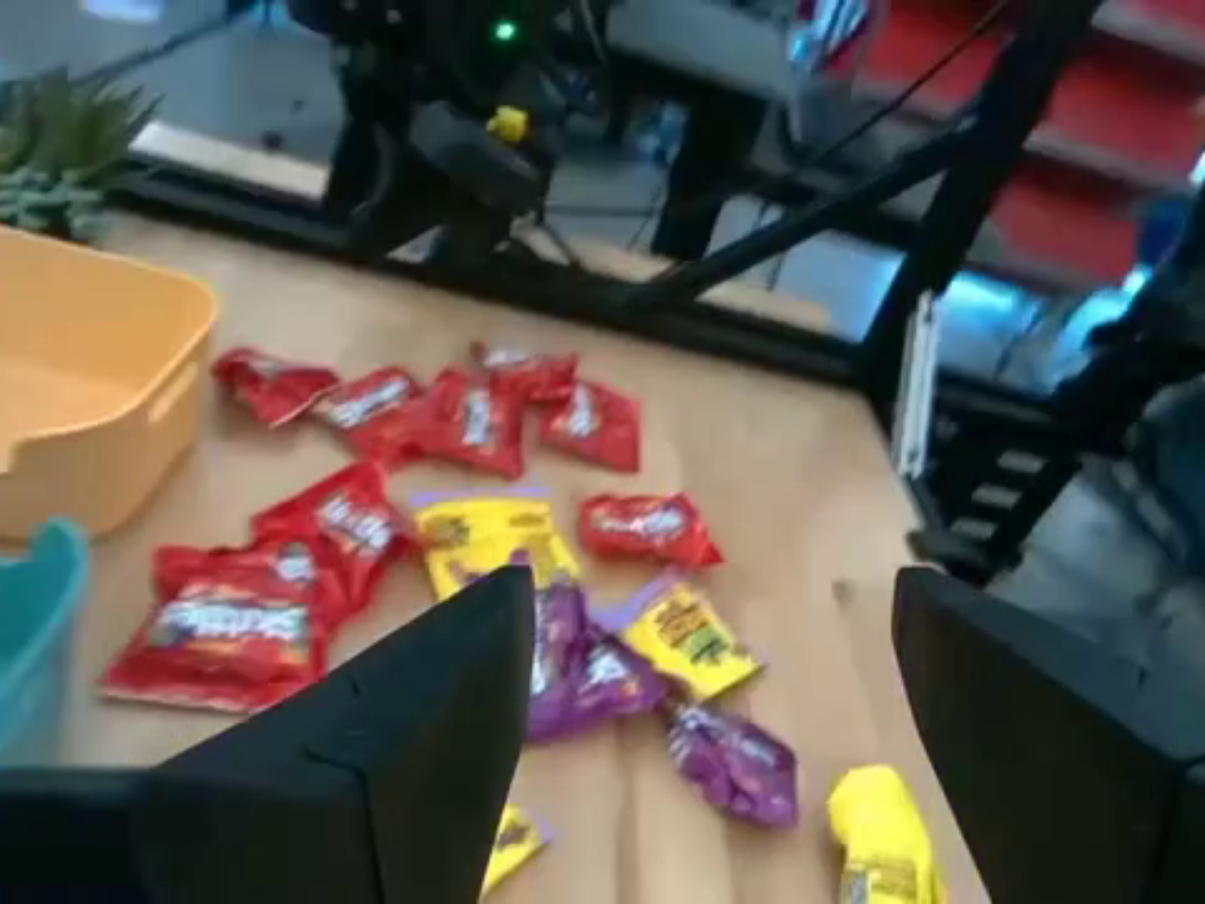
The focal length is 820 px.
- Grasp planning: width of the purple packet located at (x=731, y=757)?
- 2.3 in
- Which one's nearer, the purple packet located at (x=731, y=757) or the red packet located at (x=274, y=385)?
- The purple packet
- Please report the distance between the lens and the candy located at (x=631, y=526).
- 18.6 in
